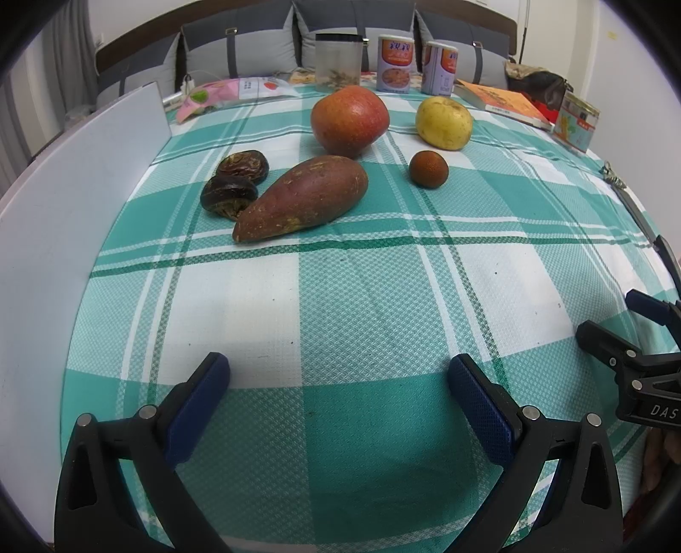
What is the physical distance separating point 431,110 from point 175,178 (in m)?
0.267

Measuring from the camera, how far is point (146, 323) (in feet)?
0.397

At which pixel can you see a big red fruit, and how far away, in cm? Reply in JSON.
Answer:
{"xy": [349, 119], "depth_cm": 17.3}

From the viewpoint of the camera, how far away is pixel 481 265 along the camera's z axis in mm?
143

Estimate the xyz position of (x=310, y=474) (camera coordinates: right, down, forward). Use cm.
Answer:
(-1.0, 7.5, 8.2)

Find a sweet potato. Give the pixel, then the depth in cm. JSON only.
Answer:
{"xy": [304, 195], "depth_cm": 13.7}

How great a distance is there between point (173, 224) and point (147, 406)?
0.492 feet

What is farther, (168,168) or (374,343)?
(168,168)

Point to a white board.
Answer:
[64, 238]

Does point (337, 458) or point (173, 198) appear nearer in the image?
point (337, 458)

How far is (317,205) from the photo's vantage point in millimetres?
142

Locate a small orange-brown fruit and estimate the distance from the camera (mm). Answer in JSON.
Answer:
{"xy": [428, 169], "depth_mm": 176}

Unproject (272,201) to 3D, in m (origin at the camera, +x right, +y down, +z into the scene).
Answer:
(-0.035, -0.044, 0.136)

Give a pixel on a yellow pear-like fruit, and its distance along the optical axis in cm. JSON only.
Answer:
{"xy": [444, 122], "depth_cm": 21.0}

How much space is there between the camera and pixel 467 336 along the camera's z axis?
117 mm

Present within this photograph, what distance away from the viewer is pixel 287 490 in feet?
0.255

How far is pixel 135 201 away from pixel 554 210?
0.413 meters

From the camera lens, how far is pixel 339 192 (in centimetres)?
14.3

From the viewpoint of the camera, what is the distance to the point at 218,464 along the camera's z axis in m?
0.082

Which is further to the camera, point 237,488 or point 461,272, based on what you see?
point 461,272

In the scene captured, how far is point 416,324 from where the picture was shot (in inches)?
4.78

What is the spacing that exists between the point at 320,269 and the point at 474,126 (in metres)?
0.342

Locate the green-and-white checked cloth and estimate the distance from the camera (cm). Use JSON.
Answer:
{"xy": [340, 297], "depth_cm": 13.1}
